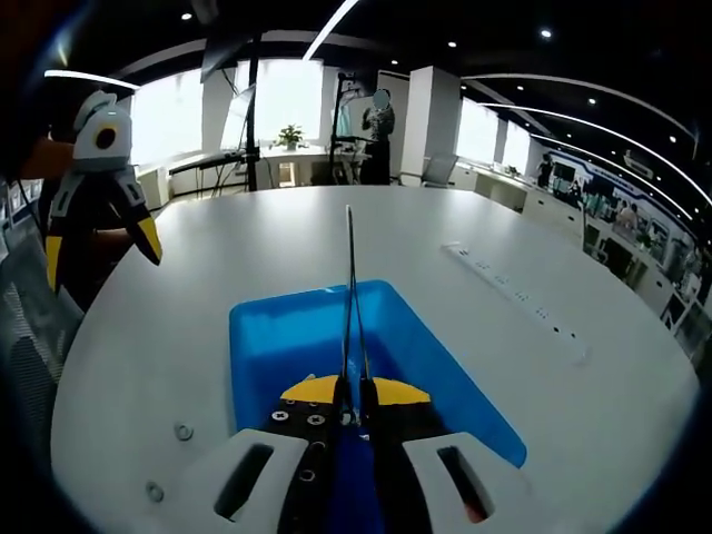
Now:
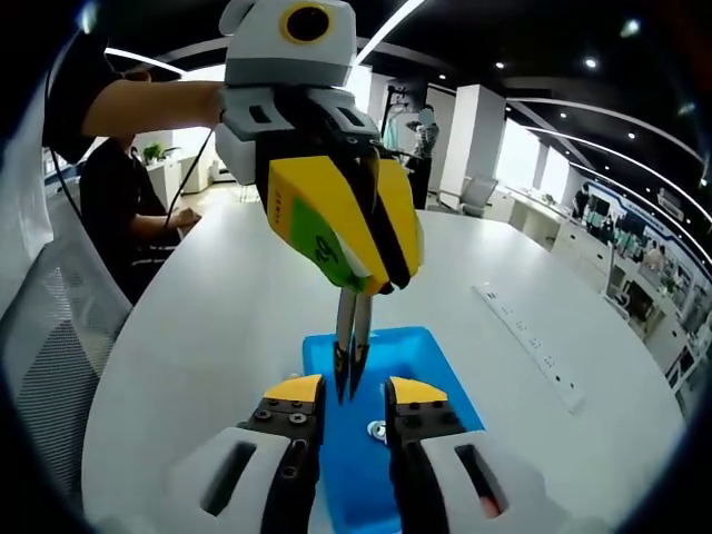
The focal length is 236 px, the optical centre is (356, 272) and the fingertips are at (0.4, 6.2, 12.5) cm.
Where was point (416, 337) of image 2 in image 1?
[377, 293]
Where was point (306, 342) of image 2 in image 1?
[237, 308]
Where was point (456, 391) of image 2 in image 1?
[434, 347]
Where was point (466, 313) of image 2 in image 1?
[436, 269]
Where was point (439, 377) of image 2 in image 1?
[411, 335]
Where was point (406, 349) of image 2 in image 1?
[367, 307]
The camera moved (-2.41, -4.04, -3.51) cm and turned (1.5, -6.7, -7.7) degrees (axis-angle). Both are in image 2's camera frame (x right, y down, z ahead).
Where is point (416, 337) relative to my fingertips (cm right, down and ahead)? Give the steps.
Same point in image 1: (377, 293)
Lens distortion: too large to triangulate
Estimated depth: about 22.2 cm
Right of the camera: about 5.9 cm
Down from the camera: about 6.5 cm
From the fingertips = (right, down, depth) - fingertips = (5.9, 6.5, 22.2) - (0.4, 6.2, 12.5) = (5.5, 0.3, 9.7) cm
Between the fingers? no
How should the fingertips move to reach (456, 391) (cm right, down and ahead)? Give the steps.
Same point in image 1: (434, 347)
Lens distortion: too large to triangulate
Estimated depth: about 16.6 cm
Right of the camera: about 8.3 cm
Down from the camera: about 9.9 cm
From the fingertips = (right, down, depth) - fingertips = (8.3, 9.9, 16.6) - (0.4, 6.2, 12.5) = (7.9, 3.7, 4.1) cm
Between the fingers? no
